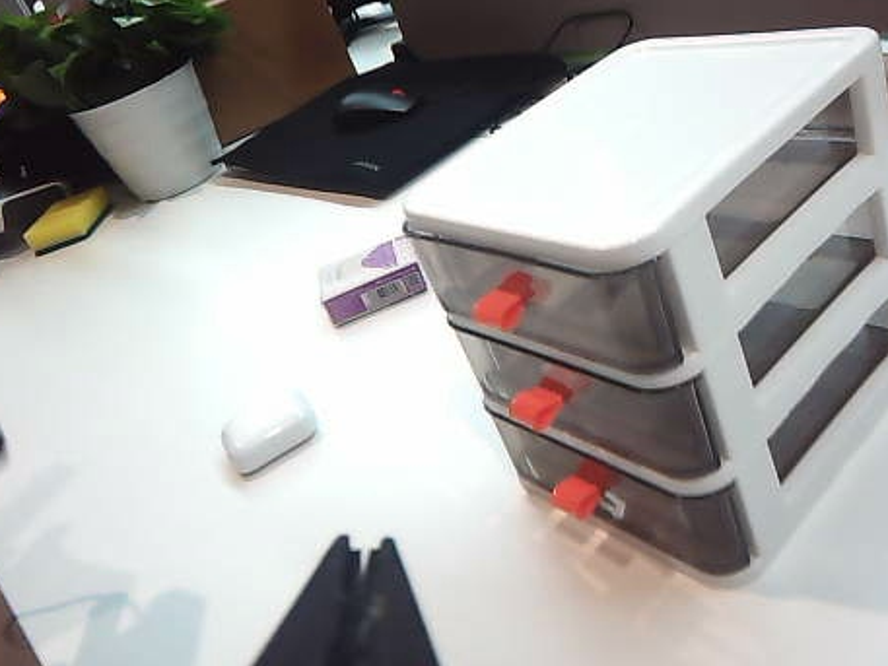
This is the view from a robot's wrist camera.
How far should you strafe to line up with the case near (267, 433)? Round it.
10 cm left
How should I move, left or right, to get my gripper in line with the drawer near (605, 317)?
Right
Measured only along the gripper's pointing direction, how far away from the fingertips is the case? Round it.
31 cm
What is the depth gap between the gripper fingertips and the drawer, along the approach direction only? Round it.
18 cm
